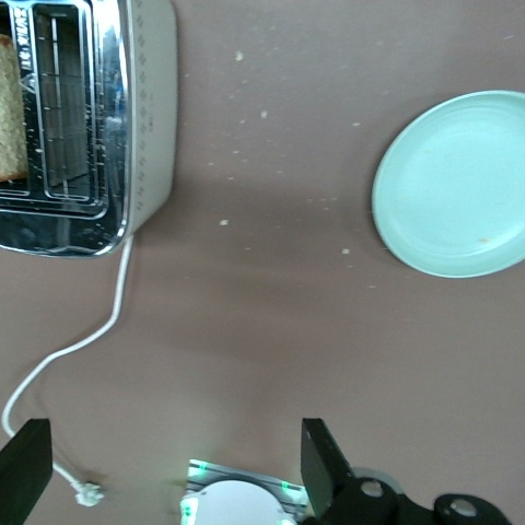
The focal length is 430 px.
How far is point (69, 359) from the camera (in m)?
0.639
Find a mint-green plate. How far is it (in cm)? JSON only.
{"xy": [462, 196], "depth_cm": 46.7}
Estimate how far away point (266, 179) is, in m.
0.497
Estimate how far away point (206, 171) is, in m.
0.503
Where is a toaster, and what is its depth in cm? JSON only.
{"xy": [97, 59], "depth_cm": 30.4}
